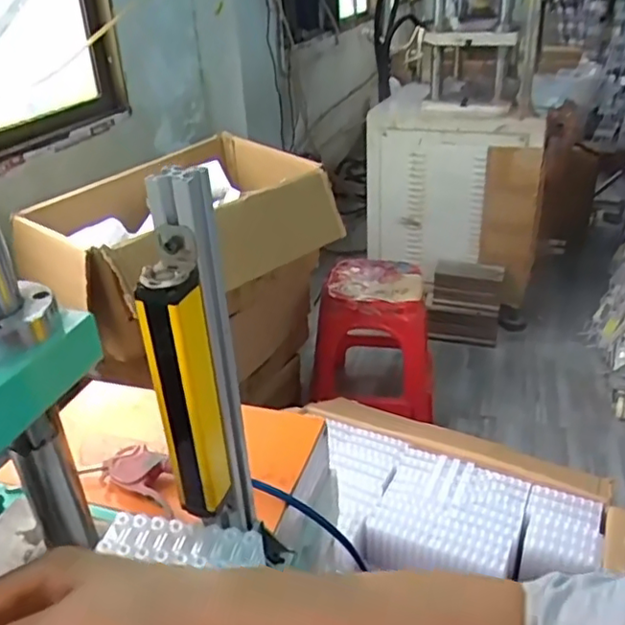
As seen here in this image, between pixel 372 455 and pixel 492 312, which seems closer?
pixel 372 455

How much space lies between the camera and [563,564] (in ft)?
3.147

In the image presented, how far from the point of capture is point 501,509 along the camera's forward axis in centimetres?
105.2

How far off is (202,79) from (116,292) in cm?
119.7

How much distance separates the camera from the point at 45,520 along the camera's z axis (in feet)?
1.559

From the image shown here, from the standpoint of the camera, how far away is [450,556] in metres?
0.976

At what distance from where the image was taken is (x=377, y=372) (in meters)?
2.162

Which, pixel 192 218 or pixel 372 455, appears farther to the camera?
pixel 372 455

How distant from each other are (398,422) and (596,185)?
1.795 meters

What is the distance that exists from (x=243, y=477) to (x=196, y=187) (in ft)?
0.801

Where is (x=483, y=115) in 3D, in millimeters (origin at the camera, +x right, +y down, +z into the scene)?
(516, -594, 1860)

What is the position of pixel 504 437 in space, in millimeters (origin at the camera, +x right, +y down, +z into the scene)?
(563, 367, 1809)

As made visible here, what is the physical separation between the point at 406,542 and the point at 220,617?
0.766 meters

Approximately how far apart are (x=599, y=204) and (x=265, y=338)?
5.673 ft

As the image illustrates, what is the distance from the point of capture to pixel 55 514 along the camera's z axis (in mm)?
474

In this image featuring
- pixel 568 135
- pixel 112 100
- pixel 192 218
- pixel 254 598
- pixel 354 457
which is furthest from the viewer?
pixel 568 135

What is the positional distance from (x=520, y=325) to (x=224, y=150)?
1242mm

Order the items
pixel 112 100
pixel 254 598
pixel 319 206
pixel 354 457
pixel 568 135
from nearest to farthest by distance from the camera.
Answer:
1. pixel 254 598
2. pixel 354 457
3. pixel 319 206
4. pixel 112 100
5. pixel 568 135

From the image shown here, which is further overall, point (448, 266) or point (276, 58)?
point (276, 58)

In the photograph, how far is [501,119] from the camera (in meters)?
1.829

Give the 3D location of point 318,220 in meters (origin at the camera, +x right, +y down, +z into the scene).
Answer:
(0.015, -0.215, 1.449)

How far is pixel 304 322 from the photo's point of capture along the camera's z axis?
178.6cm

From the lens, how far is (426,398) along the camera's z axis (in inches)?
71.12
